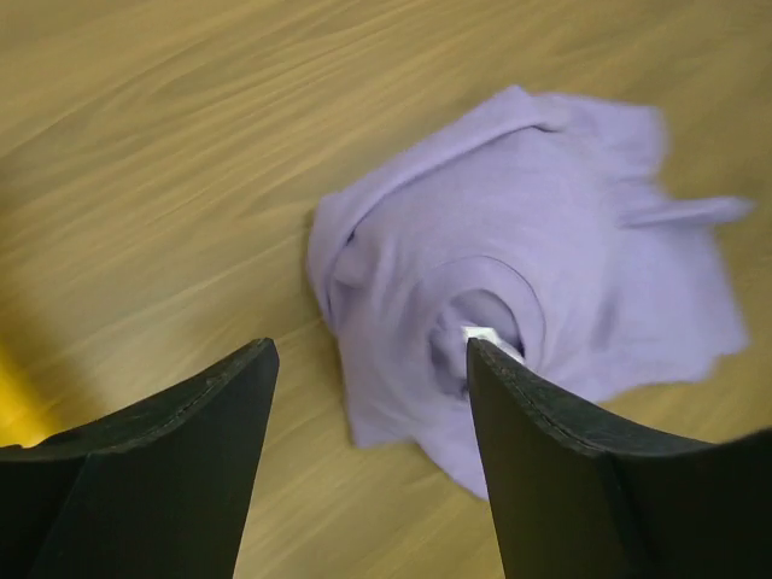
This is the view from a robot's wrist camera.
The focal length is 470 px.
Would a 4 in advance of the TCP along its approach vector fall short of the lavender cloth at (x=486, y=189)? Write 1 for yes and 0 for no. 1
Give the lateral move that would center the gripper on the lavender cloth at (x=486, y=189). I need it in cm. 7.1 cm to the right
